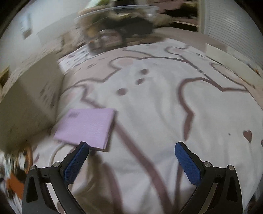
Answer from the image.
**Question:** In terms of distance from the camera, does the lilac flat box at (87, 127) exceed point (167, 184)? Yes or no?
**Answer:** yes

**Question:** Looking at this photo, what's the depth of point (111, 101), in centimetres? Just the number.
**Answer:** 16.7

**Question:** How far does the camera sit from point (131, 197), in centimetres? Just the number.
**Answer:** 7.7

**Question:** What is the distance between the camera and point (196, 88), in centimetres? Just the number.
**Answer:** 15.9

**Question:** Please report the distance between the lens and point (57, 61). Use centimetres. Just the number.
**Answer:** 24.8

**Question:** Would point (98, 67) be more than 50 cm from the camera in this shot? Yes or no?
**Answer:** no

